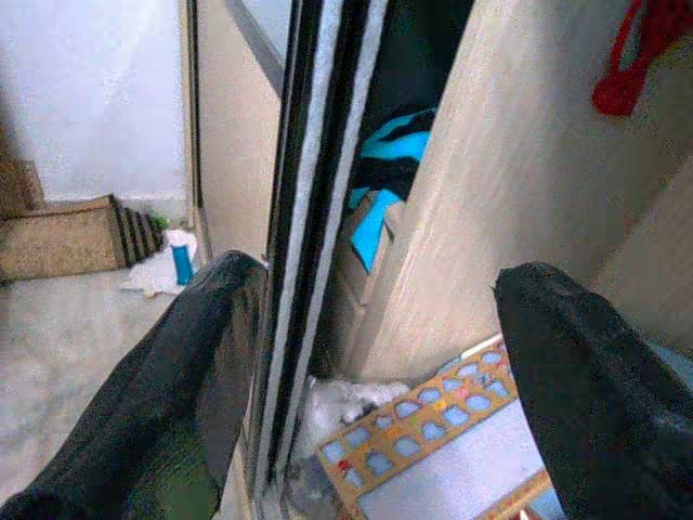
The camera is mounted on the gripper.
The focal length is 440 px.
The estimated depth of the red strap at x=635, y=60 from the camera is 37.0 cm.
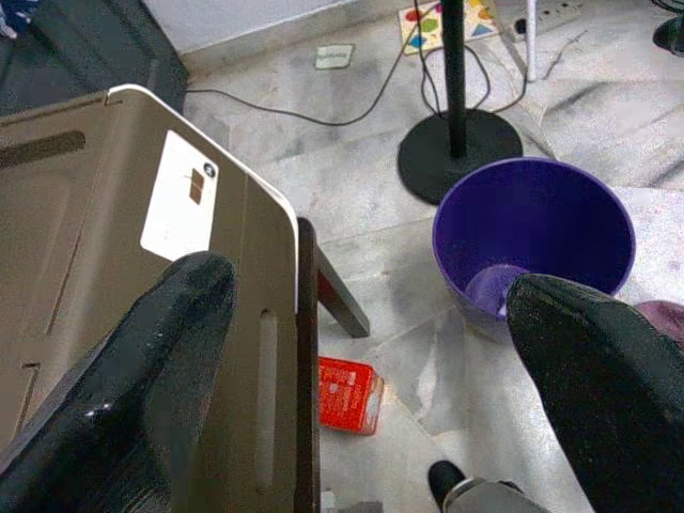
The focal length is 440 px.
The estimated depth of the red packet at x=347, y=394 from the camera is 74.8 cm.
